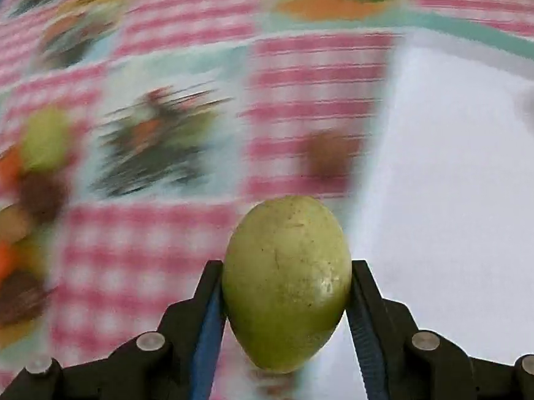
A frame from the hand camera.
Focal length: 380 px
width of the green fruit near (286, 266) in scene (millimetres): 35
the green fruit near (286, 266) observed depth (millimetres): 95
